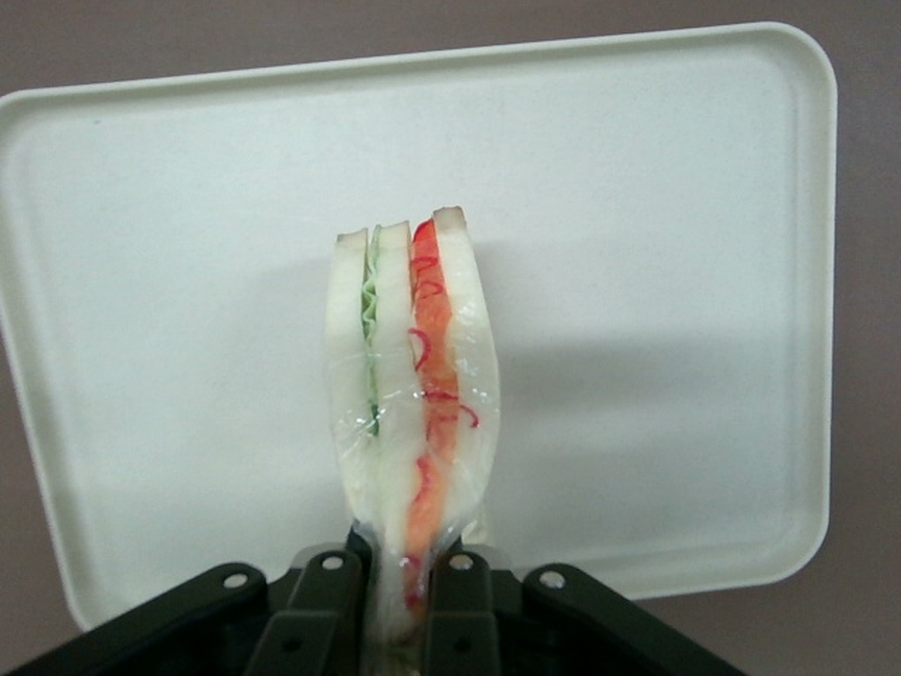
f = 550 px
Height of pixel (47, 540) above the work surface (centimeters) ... 0
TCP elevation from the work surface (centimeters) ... 11
